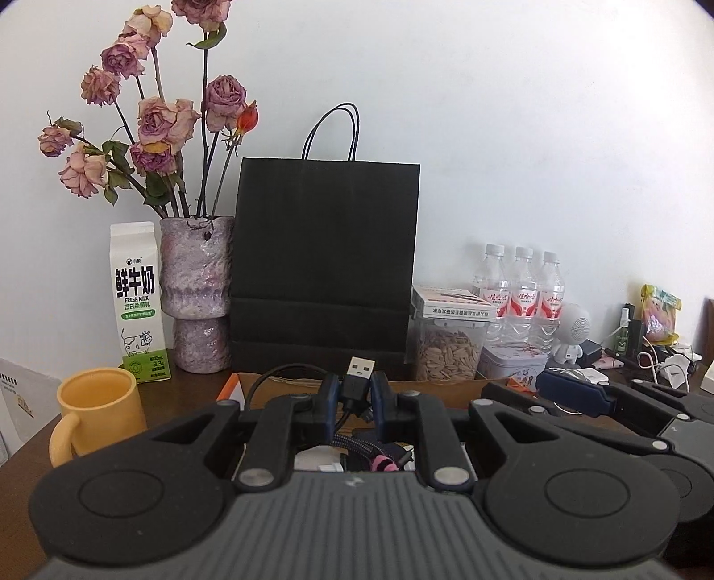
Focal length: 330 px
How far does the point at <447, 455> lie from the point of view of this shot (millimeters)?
Maybe 66 millimeters.

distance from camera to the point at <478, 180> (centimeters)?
Estimated at 53.5 centimeters.

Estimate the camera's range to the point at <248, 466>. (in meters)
Around 0.061 meters.

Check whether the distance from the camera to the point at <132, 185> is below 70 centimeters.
Yep.

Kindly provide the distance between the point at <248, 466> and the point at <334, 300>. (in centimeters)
Estimated: 39.5 centimeters.

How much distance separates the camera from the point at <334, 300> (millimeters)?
It's about 455 millimeters away.

